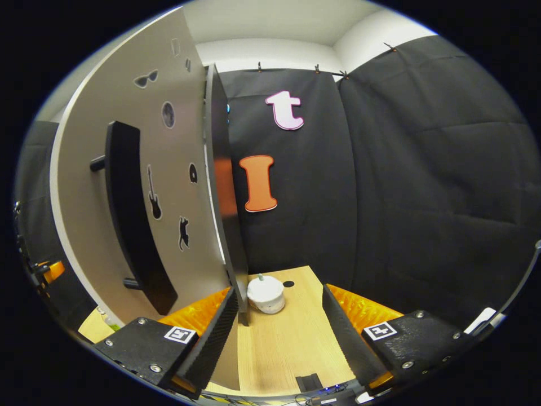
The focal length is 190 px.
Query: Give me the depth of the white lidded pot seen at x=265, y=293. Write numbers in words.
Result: fifty-eight centimetres
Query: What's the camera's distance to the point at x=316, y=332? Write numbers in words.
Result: forty-five centimetres
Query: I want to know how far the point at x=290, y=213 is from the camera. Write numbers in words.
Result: ninety-eight centimetres
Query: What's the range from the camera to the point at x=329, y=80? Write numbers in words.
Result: ninety-one centimetres
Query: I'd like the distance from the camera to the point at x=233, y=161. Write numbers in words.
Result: ninety-one centimetres
